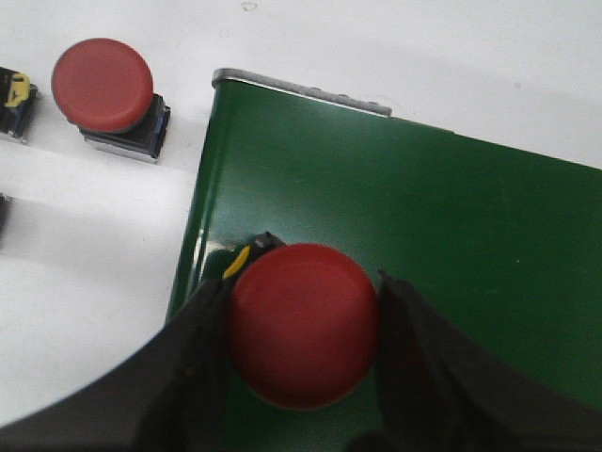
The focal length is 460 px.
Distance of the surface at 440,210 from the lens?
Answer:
About 21.1 cm
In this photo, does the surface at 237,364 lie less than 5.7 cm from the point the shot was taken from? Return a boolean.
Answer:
False
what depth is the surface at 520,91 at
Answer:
About 30.9 cm
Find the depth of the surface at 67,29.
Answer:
About 25.8 cm
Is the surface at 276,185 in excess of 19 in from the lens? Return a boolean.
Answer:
False
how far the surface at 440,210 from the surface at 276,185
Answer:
About 7.6 cm
